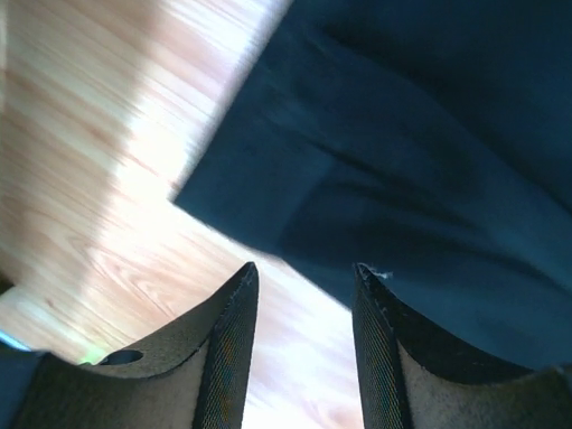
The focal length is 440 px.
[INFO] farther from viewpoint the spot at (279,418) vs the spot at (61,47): the spot at (279,418)
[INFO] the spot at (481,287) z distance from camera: 165 mm
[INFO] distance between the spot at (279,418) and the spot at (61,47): 240 mm
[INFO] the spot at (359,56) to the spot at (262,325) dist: 148 mm
